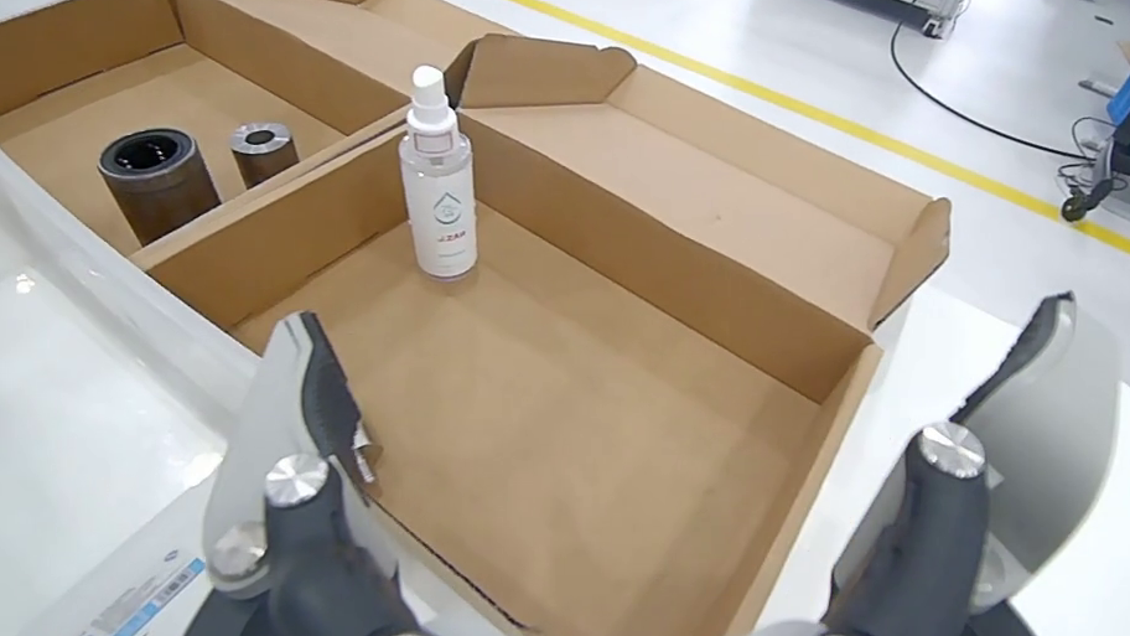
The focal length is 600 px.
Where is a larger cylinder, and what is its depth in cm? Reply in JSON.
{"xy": [157, 182], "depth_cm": 33.4}
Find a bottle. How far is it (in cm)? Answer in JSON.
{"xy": [439, 190], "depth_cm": 34.6}
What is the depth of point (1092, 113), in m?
2.304
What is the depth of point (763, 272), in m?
0.361
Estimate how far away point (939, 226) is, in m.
0.422
